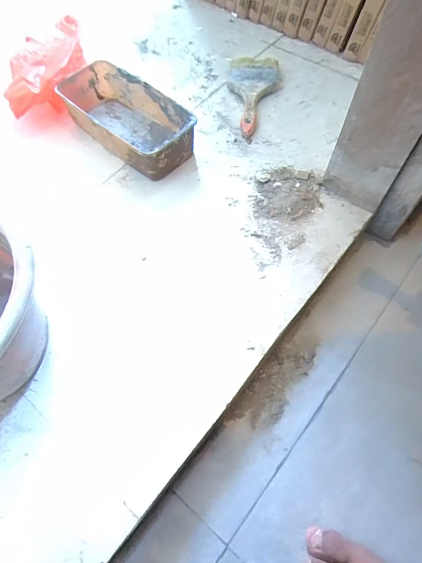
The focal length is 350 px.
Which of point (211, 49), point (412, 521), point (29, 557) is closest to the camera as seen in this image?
point (29, 557)

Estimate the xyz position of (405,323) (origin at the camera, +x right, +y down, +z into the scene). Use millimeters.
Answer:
(286, 63, 518)

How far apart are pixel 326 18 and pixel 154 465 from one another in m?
0.850

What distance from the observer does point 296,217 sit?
0.550 m

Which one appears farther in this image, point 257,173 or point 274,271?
point 257,173

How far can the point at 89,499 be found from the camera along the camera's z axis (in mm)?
388

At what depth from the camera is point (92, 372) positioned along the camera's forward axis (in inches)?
17.70

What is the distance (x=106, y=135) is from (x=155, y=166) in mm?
107

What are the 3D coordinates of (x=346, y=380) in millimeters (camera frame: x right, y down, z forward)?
(189, 138, 492)

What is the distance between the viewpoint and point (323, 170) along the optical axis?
59.0cm

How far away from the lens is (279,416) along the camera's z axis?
471mm

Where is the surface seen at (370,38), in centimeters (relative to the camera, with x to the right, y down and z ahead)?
(29.8, -45.3, 65.4)

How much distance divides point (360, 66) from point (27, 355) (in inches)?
30.94

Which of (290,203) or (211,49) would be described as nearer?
(290,203)

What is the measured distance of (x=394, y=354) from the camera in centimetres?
50.6

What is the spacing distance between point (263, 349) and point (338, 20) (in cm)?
66.7

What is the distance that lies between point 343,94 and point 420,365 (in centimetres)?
50.7

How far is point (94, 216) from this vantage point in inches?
22.60

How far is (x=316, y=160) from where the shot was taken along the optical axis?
601 mm

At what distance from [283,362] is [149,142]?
1.461ft

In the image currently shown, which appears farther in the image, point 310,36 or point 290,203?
point 310,36

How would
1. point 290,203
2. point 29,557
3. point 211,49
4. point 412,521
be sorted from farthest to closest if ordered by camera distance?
point 211,49, point 290,203, point 412,521, point 29,557

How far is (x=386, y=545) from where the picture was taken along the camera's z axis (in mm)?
403
